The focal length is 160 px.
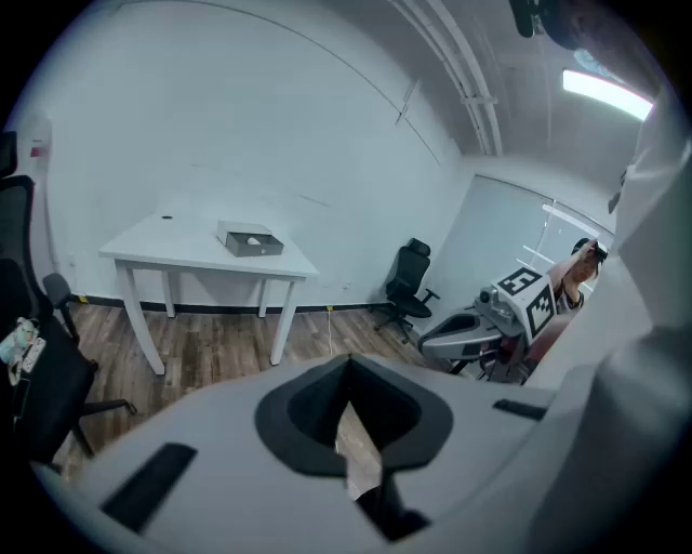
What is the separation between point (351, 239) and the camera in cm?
151.1

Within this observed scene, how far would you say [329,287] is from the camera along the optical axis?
1.66 metres

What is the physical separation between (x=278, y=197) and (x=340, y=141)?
0.60 metres

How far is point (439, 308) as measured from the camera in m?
2.10

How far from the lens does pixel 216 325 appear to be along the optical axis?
1.01 m

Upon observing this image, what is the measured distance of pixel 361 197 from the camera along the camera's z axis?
52.15 inches

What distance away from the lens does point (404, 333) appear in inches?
78.67

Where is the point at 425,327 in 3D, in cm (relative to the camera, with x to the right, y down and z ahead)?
(116.5, 76.6, 222.2)

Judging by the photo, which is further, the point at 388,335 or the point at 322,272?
the point at 388,335

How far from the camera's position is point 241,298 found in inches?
45.89

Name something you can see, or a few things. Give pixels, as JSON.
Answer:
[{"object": "box", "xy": [250, 240]}, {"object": "table", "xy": [162, 252]}]

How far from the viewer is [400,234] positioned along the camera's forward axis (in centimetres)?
186.4

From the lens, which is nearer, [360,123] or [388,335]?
[360,123]

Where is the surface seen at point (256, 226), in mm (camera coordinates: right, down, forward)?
(-478, -261, 783)

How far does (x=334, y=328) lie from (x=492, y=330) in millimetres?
1561

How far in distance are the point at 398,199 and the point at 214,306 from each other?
1942 mm

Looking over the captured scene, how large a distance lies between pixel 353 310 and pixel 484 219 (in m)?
2.12

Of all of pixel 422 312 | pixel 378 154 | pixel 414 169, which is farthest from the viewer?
pixel 422 312
